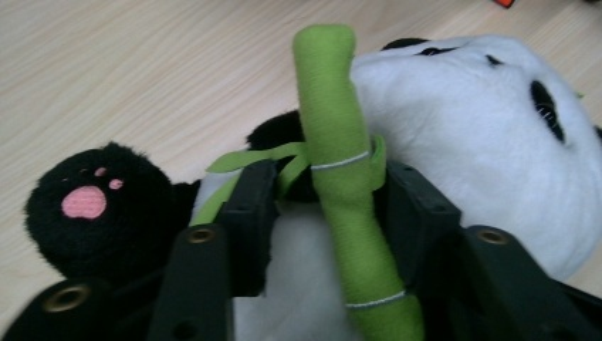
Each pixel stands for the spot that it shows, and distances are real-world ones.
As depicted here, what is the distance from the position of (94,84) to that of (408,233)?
28.6cm

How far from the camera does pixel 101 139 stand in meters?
0.239

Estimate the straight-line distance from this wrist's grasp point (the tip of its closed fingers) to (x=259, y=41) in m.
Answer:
0.195

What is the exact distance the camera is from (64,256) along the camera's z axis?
94mm

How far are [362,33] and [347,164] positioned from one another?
21.7 centimetres

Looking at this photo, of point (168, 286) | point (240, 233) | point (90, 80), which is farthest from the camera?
point (90, 80)

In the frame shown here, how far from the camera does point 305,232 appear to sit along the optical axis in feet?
0.331

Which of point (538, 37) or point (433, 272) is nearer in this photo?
point (433, 272)

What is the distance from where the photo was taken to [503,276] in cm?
5.5

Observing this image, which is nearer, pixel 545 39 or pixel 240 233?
pixel 240 233

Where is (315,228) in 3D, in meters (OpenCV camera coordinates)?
(0.005, 0.019, 0.104)

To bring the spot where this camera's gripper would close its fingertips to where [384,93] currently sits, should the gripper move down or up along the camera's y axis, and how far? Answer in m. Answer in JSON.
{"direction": "up", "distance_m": 0.036}

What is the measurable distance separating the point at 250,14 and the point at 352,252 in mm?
259

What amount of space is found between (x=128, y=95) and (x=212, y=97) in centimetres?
7.1

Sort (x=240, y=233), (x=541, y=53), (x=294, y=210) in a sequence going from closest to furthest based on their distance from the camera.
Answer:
(x=240, y=233)
(x=294, y=210)
(x=541, y=53)

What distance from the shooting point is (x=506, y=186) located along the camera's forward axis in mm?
93

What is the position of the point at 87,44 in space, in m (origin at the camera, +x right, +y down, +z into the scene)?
(-0.193, -0.114, 0.276)

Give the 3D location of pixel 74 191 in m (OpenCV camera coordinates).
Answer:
(-0.074, 0.007, 0.100)

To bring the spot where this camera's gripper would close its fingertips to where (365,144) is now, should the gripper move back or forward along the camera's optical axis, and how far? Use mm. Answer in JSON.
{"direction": "back", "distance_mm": 35}

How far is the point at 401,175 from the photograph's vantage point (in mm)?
87

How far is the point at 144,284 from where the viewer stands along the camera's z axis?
6.4 centimetres

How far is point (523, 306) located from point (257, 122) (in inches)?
8.10

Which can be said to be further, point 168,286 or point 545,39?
point 545,39

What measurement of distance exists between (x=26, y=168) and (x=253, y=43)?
0.203m

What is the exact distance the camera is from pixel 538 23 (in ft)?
0.816

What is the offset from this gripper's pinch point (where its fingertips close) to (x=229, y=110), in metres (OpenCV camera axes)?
(-0.065, -0.055, 0.126)

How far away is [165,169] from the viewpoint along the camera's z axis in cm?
22.6
